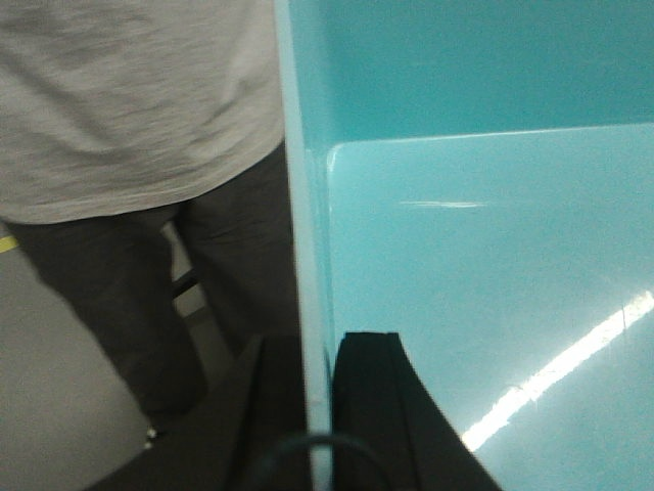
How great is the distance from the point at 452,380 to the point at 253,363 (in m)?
0.12

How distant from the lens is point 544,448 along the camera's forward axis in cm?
17.6

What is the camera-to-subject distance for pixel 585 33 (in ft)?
0.67

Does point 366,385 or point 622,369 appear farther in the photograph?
point 622,369

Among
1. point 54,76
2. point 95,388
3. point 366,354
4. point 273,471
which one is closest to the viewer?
point 273,471

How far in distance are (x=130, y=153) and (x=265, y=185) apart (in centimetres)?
19.3

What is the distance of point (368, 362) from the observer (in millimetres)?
95

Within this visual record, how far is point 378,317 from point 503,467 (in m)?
0.07

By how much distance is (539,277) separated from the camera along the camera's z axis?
20.3cm

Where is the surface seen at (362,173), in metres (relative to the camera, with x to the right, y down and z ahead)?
(0.021, -0.022, 0.224)

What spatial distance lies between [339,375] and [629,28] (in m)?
0.20

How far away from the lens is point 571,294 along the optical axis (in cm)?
20.1

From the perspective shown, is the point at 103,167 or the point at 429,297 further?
the point at 103,167

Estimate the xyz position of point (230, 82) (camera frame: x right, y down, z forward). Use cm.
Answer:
(-8.5, -14.1, 50.6)

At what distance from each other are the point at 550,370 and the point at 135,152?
16.80 inches

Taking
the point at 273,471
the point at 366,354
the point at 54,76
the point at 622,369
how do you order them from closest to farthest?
the point at 273,471, the point at 366,354, the point at 622,369, the point at 54,76

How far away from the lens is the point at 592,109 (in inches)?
8.83

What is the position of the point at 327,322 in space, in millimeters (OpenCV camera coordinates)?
(3, 23, 118)

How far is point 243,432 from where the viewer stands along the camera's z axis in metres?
0.08

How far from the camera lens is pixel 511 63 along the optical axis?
0.21 meters

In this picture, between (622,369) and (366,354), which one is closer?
(366,354)

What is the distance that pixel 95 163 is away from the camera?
0.50 metres

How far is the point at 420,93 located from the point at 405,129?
0.02m
